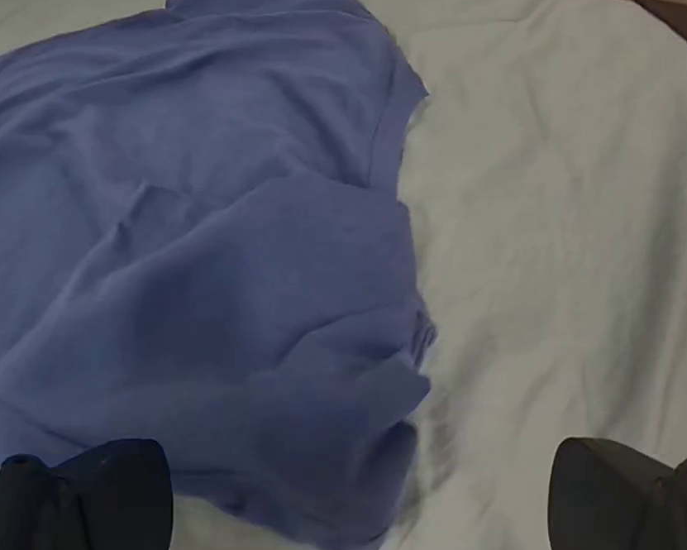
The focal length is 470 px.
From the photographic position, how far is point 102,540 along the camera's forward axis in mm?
69

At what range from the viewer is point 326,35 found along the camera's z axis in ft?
1.201

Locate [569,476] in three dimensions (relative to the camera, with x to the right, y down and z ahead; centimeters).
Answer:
(5.1, 4.7, 9.4)

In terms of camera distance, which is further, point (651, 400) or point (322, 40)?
point (322, 40)

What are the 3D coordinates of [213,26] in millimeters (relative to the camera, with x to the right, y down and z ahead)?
(-123, -229, 385)

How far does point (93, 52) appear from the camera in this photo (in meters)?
0.383

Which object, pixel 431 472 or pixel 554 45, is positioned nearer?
pixel 431 472

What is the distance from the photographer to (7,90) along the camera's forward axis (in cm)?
36.1

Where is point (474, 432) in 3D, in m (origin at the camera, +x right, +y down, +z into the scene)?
(0.057, 0.069, 0.194)

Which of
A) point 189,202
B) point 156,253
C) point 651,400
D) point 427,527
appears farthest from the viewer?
point 189,202

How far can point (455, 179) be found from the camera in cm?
28.1

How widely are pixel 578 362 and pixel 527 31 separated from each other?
347 mm

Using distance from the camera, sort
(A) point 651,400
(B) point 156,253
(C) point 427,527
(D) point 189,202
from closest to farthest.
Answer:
(C) point 427,527, (A) point 651,400, (B) point 156,253, (D) point 189,202

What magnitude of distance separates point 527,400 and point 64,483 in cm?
18.8

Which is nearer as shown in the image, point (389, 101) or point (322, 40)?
point (389, 101)

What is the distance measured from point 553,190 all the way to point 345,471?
210mm

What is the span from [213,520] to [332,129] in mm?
238

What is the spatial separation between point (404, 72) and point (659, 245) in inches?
8.89

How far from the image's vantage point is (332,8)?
0.412 metres

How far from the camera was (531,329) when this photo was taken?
22.1 centimetres

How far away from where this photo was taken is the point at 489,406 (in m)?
0.200

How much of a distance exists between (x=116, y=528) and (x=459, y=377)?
6.49 inches

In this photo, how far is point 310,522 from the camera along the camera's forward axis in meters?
0.171
